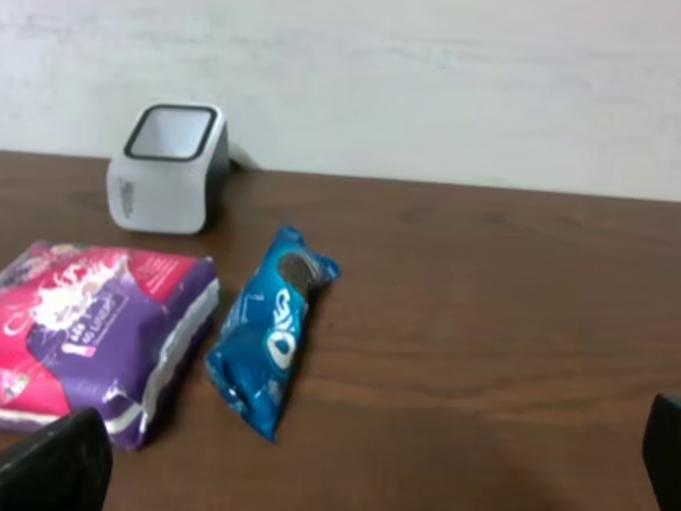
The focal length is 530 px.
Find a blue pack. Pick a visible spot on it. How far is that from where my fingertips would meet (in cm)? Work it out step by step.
Where the fingertips would meet: at (365, 451), depth ~ 9.5 cm
Blue pack: at (249, 364), depth ~ 29.8 cm
Forward = object depth - fingertip depth = 29.8 - 9.5 = 20.3 cm
Right of the fingertips ~ -6.6 cm
Down from the fingertips ~ 2.6 cm
Total distance = sqrt(forward**2 + right**2 + down**2) = sqrt(20.3**2 + (-6.6)**2 + 2.6**2) = 21.5 cm
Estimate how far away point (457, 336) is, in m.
0.38
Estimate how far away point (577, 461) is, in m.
0.29
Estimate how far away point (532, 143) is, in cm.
57.2
